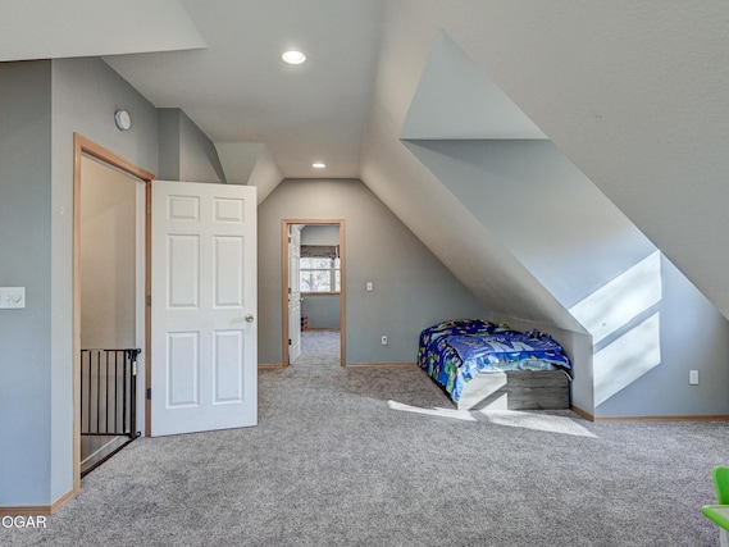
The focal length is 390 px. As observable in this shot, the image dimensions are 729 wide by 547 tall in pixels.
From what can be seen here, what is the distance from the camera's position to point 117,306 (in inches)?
126

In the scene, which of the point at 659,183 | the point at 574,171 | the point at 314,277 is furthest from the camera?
the point at 314,277

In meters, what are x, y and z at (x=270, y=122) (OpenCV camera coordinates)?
(-0.85, -1.36, 3.54)

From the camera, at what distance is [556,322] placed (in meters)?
3.85

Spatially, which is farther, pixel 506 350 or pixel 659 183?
pixel 506 350

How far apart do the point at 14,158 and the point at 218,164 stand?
7.19ft

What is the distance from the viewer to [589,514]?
6.66ft

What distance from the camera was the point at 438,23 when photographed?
1.73 metres

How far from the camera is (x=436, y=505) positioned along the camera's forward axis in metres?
2.11

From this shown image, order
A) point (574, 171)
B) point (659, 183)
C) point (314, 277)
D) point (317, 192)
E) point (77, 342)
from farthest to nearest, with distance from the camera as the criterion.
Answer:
point (314, 277), point (317, 192), point (574, 171), point (77, 342), point (659, 183)

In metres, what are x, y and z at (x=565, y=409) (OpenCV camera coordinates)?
(1.89, 1.28, 3.73)

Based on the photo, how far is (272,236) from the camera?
18.3 feet

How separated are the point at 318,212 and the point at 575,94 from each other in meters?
4.51

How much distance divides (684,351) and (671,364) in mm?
160

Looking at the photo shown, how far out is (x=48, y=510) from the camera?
203 centimetres

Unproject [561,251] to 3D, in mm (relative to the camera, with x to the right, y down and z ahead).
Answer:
(1624, -180, 3266)

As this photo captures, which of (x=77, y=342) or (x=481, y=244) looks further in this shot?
(x=481, y=244)

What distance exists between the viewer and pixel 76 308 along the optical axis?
2.26 metres

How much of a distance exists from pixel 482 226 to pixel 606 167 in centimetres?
179

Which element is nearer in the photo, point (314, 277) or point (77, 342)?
point (77, 342)

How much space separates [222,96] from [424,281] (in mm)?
3640

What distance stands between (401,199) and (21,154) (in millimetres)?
3438

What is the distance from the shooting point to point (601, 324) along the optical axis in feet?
11.2
